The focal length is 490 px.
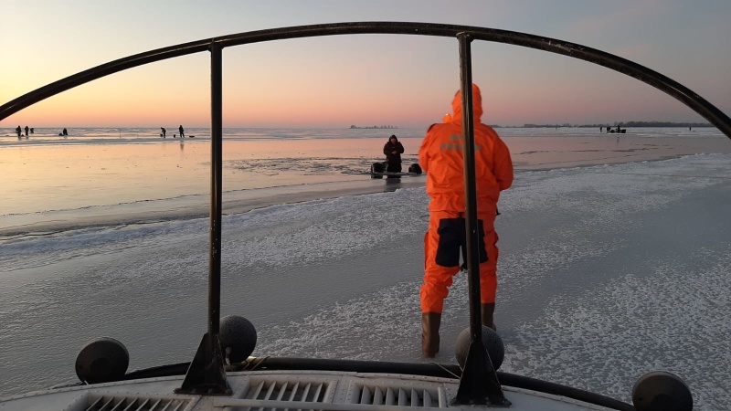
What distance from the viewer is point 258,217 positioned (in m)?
7.64

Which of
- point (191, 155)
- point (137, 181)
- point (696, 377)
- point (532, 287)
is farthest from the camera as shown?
point (191, 155)

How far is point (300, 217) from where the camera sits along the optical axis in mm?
7590

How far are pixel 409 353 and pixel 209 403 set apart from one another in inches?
67.8

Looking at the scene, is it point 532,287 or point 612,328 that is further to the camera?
point 532,287

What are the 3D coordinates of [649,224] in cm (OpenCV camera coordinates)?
(394, 26, 685)

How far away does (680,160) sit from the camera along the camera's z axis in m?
18.8

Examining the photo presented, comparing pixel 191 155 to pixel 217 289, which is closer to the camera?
pixel 217 289

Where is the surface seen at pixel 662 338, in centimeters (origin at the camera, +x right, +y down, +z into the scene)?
(188, 84, 313)

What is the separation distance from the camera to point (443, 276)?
2.91 metres

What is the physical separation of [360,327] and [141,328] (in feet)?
5.04

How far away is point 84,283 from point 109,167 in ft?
45.4

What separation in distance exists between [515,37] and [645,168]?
16.5m

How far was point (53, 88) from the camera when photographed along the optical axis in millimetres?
1566

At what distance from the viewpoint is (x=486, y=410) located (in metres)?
1.41

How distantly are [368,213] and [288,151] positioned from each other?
22671mm

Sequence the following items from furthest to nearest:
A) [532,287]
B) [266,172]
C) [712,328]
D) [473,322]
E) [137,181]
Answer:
1. [266,172]
2. [137,181]
3. [532,287]
4. [712,328]
5. [473,322]

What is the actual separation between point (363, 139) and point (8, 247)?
156 ft

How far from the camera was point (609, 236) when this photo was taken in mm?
6176

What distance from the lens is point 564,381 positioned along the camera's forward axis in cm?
261

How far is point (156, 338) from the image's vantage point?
10.7ft

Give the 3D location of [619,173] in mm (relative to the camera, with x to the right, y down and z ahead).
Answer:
(7195, -891, 13961)

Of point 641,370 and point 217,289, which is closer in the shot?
point 217,289
